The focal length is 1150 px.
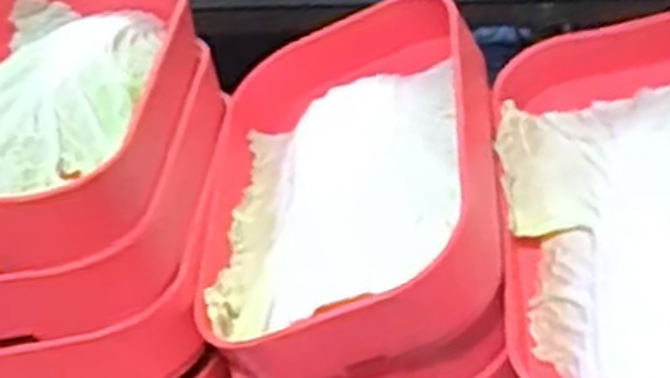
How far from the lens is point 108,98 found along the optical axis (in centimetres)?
49.4

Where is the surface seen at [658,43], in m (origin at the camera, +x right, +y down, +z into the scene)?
(0.149, -0.067, 0.523)

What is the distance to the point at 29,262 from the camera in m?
0.437

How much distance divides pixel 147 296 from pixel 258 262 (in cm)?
5.9

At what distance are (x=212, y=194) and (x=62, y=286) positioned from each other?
0.306 feet

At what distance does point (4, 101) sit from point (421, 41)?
0.184 metres

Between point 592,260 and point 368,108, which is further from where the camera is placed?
point 368,108

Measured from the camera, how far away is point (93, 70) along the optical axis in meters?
0.502

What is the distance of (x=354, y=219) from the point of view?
1.566 ft

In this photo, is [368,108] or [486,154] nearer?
[486,154]

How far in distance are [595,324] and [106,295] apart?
7.49 inches

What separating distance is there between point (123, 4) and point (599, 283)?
265mm

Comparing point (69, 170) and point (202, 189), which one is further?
point (202, 189)

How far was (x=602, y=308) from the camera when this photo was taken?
0.446 meters

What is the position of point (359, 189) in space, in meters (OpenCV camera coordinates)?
(0.011, 0.000, 0.492)

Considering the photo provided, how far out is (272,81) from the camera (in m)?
0.561

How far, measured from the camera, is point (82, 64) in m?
0.501

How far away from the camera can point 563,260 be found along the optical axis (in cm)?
47.1

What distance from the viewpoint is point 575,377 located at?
442 millimetres

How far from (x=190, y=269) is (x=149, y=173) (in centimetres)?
4.3

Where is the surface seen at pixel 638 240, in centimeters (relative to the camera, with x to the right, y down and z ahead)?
(12.2, 2.1, 45.6)
